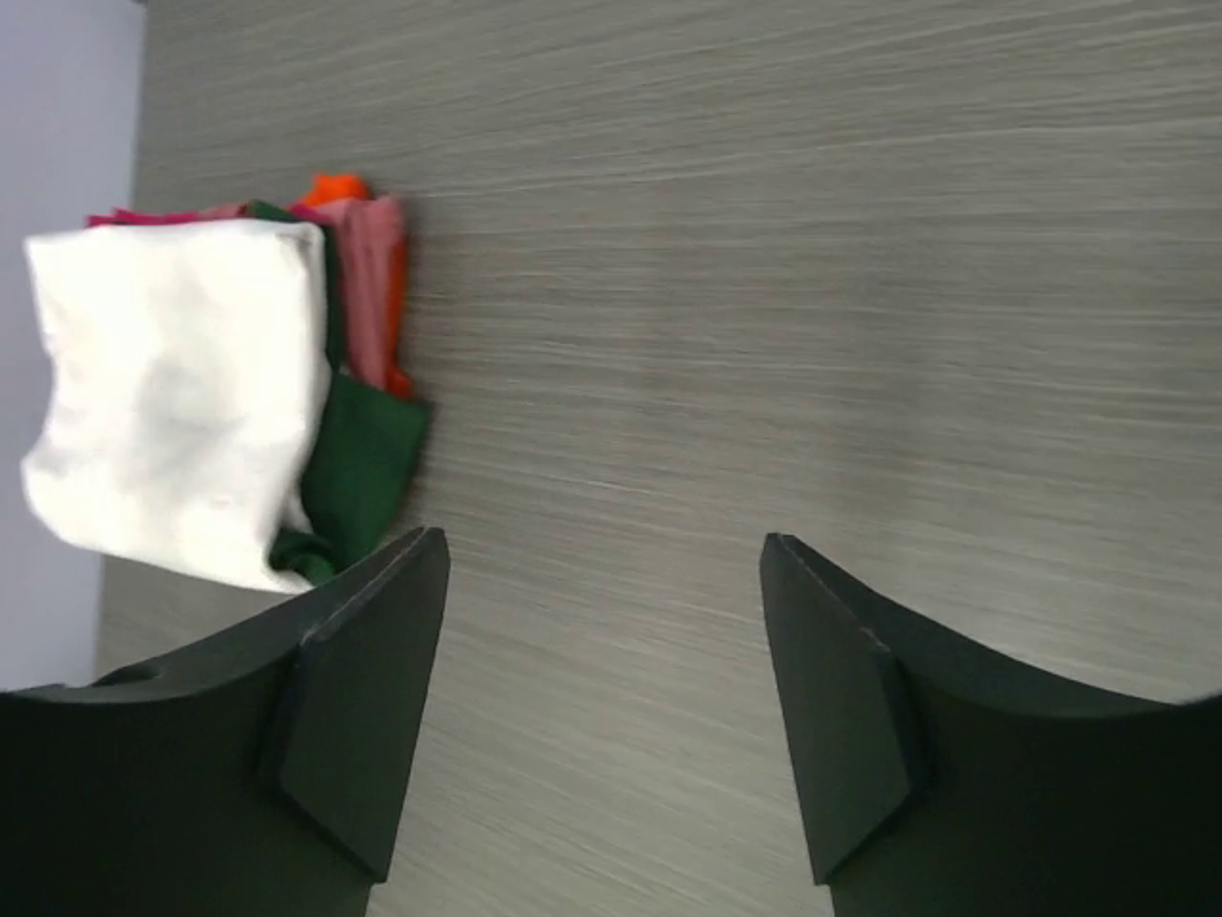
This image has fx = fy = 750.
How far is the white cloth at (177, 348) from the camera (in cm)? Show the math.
True span ≈ 19.8 cm
Opposite edges: (174, 570), (179, 226)
Span in pixels = √((179 - 174)² + (570 - 226)²) = 344 px
Depth = focal length × true span / span in pixels = 750 × 19.8 / 344 = 43.2 cm
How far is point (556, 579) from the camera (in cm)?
40.7
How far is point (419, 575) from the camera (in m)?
0.128
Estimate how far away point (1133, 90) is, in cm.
27.0
